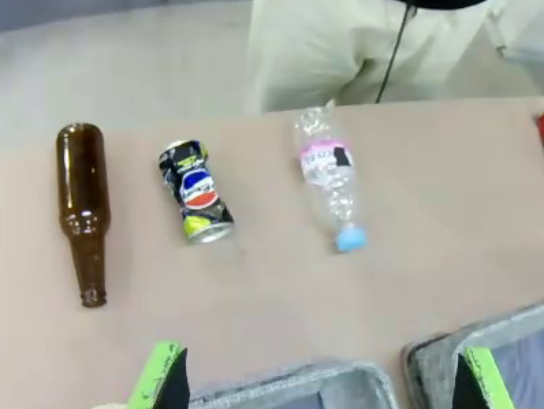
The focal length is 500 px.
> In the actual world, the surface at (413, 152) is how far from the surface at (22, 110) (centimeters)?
127.1
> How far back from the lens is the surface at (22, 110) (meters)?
1.379
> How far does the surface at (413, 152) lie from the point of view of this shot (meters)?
0.541
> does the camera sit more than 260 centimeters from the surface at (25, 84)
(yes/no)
no
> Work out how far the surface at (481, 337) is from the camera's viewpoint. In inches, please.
17.4
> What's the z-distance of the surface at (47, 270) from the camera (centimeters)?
43.4
